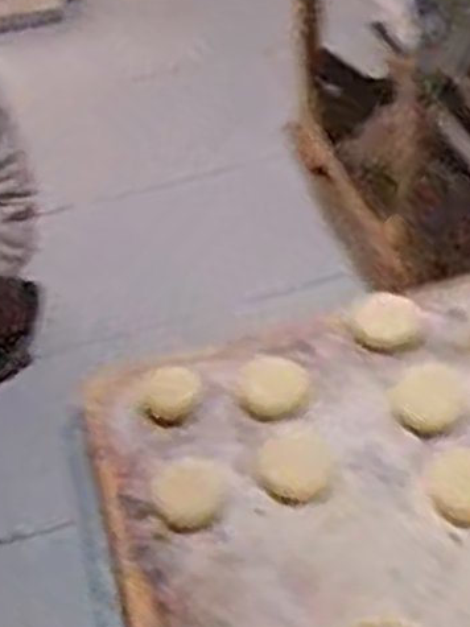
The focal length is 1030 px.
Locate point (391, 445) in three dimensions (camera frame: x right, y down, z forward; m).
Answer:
(0.107, 0.090, 0.696)

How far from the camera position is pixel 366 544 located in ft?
2.114

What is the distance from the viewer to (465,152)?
6.400 ft

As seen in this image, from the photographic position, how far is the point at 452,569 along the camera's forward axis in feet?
2.057

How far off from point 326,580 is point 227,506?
0.086 m

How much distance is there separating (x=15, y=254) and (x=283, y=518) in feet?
4.698

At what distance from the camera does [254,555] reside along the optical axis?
63.8cm

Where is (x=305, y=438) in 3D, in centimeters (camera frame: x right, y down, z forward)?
(4.9, 8.7, 70.8)

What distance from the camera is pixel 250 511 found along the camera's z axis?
26.13 inches

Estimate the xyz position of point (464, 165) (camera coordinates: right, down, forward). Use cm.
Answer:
(43.2, -27.4, 197.7)

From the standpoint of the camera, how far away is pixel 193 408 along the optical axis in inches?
29.28

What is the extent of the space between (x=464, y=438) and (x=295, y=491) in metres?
0.121

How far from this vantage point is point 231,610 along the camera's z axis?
61.5 centimetres

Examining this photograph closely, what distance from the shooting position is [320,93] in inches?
92.23

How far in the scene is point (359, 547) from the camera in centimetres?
64.4

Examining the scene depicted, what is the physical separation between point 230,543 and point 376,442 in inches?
4.99

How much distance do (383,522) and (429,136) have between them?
1376 millimetres

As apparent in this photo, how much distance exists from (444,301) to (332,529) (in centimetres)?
20.0
